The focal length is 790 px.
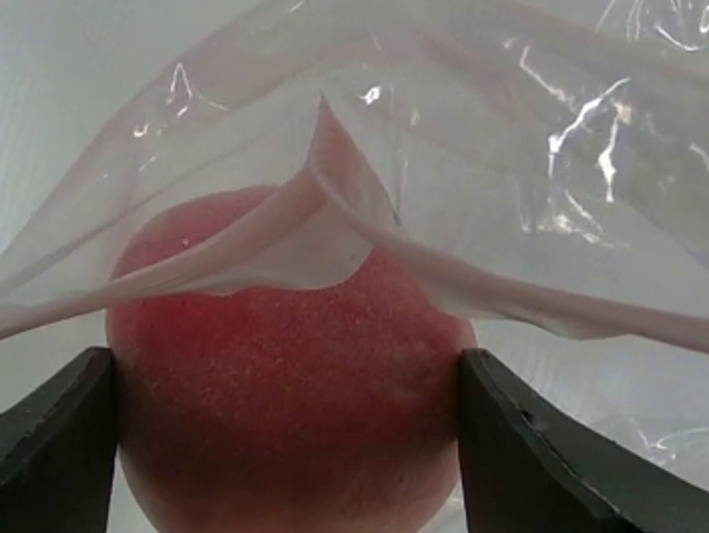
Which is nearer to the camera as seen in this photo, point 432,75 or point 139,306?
point 139,306

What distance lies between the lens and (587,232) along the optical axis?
0.329 metres

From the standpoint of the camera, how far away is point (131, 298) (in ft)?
0.455

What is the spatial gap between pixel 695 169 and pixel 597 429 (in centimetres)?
11.4

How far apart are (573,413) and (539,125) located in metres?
0.117

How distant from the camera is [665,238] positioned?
13.12 inches

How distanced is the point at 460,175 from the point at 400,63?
53mm

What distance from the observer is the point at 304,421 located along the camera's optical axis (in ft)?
0.433

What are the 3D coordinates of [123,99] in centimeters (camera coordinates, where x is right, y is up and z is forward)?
(-8.8, 6.4, 29.5)

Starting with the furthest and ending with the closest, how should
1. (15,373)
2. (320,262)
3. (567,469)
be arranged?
(15,373), (320,262), (567,469)

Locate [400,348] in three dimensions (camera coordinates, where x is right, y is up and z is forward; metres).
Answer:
(0.008, -0.014, 0.138)

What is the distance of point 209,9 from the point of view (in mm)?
294

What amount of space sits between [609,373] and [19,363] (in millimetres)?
234

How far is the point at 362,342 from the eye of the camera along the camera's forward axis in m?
0.136

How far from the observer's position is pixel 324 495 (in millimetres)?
134

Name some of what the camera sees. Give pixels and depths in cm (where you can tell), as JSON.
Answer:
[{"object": "clear zip-top bag", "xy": [615, 192]}, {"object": "pink-red fake fruit", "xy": [282, 441], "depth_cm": 13.2}]

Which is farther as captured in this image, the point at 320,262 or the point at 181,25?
the point at 181,25

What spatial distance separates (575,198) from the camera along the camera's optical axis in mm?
329
